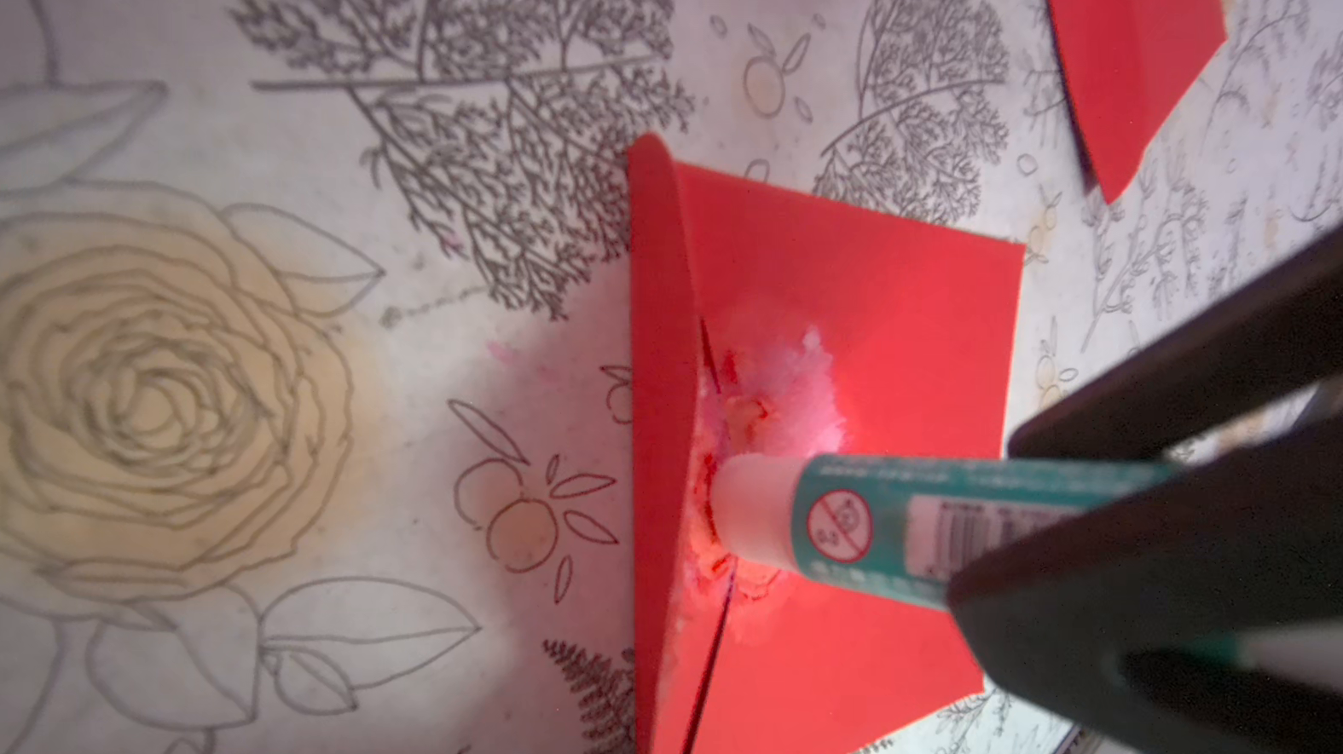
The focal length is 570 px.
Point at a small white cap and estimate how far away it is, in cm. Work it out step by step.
Pixel: (753, 491)
Endpoints: (751, 561), (761, 455)
Size in pixels = sqrt((761 - 751)^2 + (561 - 455)^2) = 106 px
Actual size ≈ 1.6 cm
Distance from the camera = focal length * actual size / size in pixels = 570 * 1.6 / 106 = 8.6 cm
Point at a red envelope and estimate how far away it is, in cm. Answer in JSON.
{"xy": [787, 288], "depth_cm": 10.3}
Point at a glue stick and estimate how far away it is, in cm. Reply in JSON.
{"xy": [877, 526], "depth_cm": 7.1}
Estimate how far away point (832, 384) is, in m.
0.111
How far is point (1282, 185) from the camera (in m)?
0.247
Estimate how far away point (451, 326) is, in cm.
7.5
